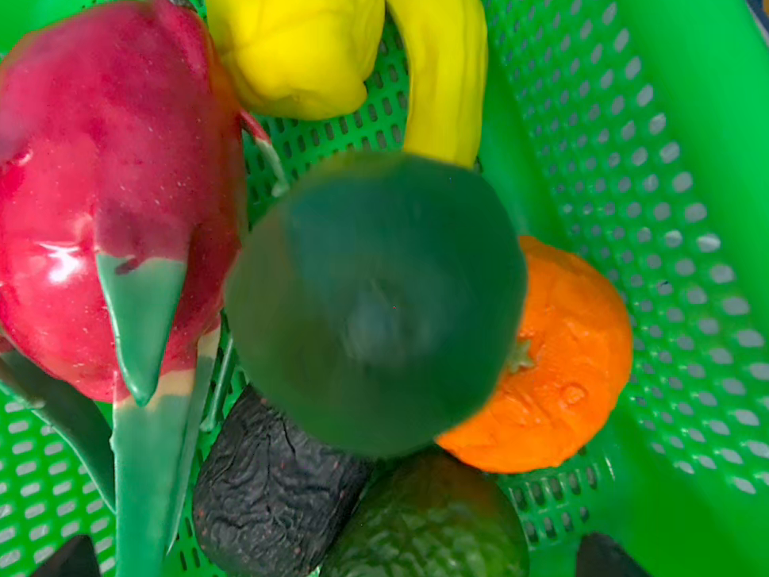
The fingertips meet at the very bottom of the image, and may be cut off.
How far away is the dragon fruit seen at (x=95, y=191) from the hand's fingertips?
10.3 centimeters in a straight line.
